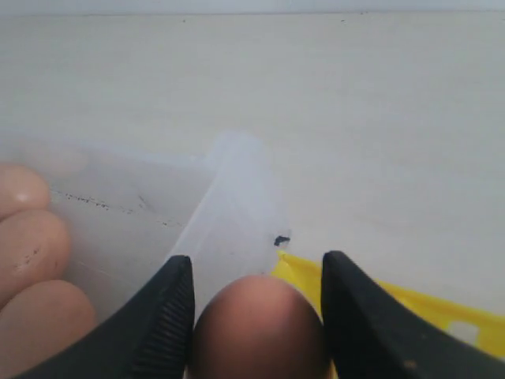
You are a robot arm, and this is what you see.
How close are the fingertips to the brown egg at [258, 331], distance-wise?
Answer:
The gap is 33 millimeters.
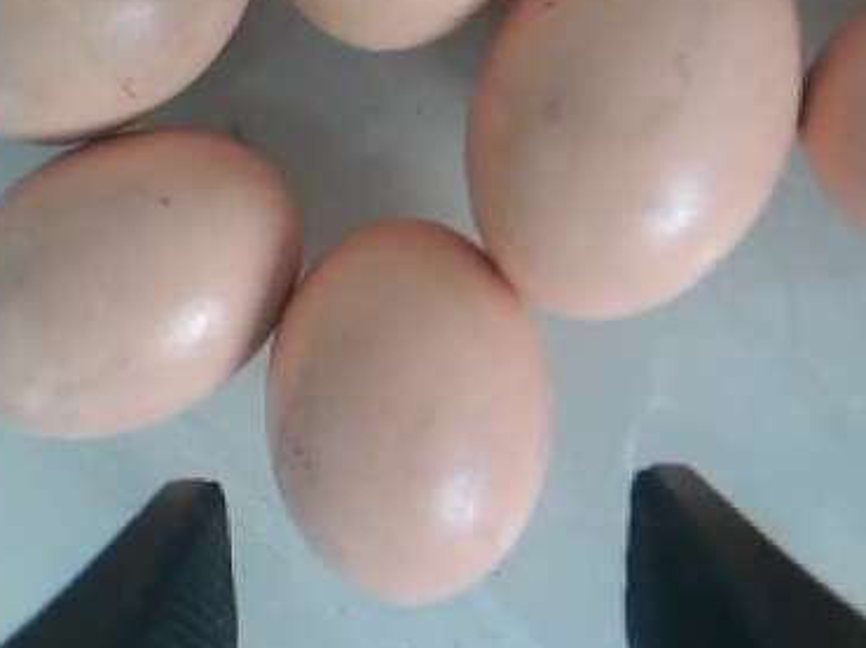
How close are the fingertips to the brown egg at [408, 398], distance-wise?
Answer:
The gap is 41 millimeters.
